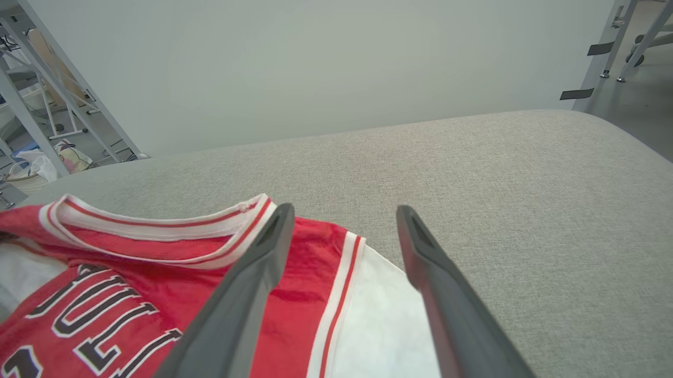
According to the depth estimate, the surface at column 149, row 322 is 0.193 meters from the camera.
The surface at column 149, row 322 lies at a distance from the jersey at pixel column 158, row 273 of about 0.042 meters.
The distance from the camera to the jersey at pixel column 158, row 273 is 0.222 meters.
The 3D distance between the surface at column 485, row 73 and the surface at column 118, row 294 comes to 0.668 meters.
